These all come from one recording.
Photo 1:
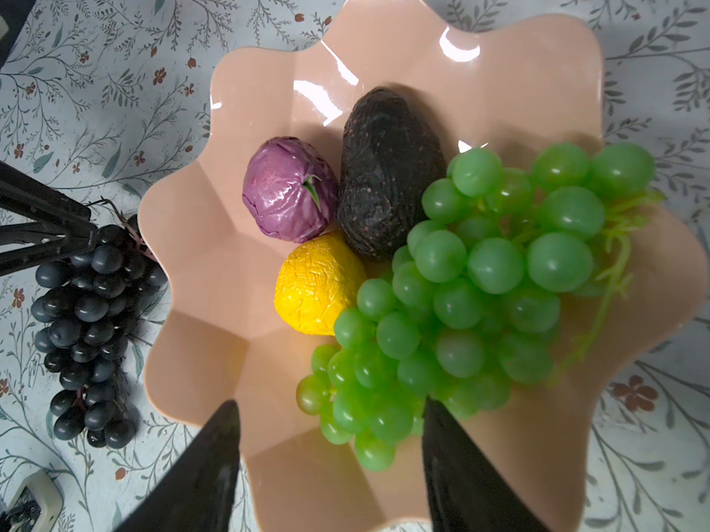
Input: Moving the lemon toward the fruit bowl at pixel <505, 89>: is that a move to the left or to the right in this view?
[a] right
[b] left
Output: a
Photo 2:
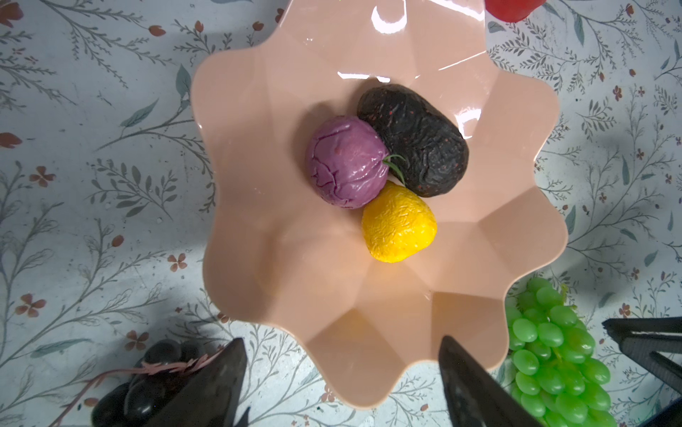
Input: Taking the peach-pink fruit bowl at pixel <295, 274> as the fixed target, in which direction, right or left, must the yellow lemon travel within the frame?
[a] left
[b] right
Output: a
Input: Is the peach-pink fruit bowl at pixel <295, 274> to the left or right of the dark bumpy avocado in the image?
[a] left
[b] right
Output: a
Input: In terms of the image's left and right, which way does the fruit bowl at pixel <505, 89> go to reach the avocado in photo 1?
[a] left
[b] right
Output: a
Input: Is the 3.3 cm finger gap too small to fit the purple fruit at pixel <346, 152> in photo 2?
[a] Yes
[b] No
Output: a
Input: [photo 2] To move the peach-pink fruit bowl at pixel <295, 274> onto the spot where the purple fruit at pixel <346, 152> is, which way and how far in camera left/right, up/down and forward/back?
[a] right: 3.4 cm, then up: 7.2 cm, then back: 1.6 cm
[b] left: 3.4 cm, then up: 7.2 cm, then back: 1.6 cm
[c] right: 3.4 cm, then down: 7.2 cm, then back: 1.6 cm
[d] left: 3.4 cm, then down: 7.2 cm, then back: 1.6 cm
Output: a
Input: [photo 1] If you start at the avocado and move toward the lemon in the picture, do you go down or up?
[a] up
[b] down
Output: b
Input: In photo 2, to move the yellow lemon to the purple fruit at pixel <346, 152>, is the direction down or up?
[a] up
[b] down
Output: a
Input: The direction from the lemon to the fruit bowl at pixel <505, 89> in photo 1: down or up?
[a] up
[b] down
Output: a
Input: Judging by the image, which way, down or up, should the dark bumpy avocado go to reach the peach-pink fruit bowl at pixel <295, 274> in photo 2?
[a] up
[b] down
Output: b
